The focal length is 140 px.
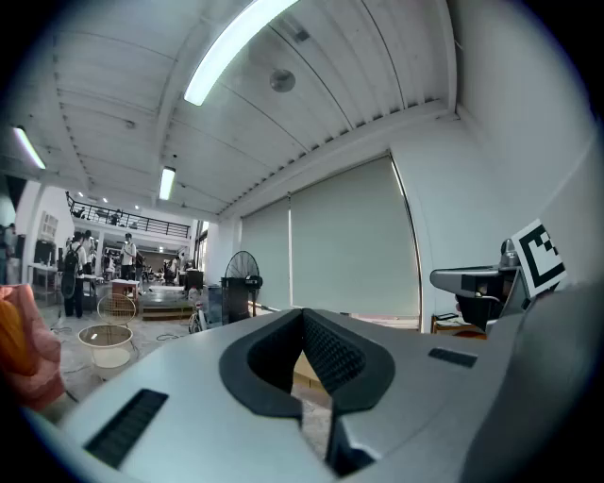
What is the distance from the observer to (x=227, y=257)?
3.994 m

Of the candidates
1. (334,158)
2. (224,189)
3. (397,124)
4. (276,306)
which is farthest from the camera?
(224,189)

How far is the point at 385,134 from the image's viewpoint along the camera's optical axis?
1.636 m

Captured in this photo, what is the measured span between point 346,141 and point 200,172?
2.889 m

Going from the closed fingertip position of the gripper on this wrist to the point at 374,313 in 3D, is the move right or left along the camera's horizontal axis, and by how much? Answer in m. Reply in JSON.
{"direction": "right", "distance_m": 0.916}

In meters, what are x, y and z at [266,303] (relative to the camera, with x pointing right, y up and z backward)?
(-0.798, -1.459, -2.923)

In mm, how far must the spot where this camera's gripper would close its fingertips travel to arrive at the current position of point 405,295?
1924

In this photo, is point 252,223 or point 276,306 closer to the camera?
point 276,306

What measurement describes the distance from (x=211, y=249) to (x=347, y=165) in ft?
17.469

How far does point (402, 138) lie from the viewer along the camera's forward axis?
149.9 centimetres

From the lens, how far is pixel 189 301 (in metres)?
3.438

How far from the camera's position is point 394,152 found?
1.565m

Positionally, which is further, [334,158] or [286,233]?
[286,233]

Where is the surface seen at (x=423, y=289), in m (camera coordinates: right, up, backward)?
(1.235, -0.539, -1.172)

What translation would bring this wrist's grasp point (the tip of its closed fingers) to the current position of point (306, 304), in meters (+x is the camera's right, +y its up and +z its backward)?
(0.045, -1.082, -2.165)

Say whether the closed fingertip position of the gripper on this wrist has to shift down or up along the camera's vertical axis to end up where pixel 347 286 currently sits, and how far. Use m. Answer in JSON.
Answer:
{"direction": "down", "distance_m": 0.647}

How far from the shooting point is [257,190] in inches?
127.23

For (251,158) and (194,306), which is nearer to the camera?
(251,158)

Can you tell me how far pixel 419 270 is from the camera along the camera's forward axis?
1376 millimetres

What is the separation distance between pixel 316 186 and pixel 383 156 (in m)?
1.251

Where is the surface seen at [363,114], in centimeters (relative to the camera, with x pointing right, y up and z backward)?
(87.0, 175.6, -159.2)

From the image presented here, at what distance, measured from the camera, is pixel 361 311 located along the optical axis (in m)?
1.724

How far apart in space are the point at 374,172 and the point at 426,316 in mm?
1997

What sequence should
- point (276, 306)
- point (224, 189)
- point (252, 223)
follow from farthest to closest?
1. point (252, 223)
2. point (224, 189)
3. point (276, 306)

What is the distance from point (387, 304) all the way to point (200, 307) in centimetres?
452.9

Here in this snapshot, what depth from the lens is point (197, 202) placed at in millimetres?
3624

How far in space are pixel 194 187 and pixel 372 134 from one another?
3.874m
